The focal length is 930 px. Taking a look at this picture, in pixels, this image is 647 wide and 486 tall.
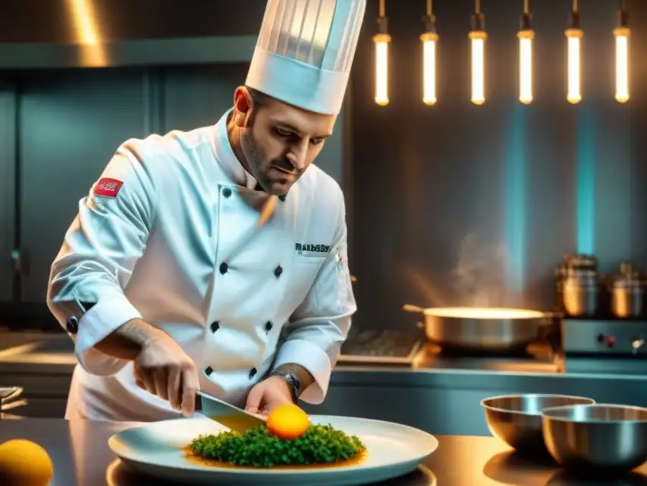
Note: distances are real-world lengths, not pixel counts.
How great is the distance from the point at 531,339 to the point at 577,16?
1127 millimetres

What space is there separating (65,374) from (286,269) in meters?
1.45

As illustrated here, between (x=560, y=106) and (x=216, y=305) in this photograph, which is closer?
(x=216, y=305)

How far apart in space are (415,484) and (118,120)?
8.92ft

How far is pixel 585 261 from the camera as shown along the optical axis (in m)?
3.43

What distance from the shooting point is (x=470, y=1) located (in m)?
3.75

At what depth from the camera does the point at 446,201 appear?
3762 mm

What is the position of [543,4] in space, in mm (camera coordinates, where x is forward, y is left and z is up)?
(3691, -871, 942)

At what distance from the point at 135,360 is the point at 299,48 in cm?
73

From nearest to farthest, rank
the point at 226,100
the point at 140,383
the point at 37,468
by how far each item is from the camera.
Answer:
the point at 37,468
the point at 140,383
the point at 226,100

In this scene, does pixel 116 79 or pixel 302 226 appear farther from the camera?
pixel 116 79

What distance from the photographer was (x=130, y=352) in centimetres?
153

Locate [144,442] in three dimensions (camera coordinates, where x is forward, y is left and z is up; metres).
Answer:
(1.41, 0.27, -0.31)

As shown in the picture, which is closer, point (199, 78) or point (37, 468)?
point (37, 468)

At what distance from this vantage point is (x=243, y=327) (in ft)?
6.62

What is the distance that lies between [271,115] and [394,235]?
2.07 m

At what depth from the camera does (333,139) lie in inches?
132

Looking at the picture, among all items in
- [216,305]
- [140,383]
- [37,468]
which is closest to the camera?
[37,468]

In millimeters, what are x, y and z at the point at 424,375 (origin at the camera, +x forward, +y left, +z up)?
(2988, -328, -428)

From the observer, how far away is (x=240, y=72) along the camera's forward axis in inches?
137

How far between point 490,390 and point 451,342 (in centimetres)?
24

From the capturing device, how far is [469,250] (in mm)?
3752

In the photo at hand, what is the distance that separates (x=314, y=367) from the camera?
197 centimetres
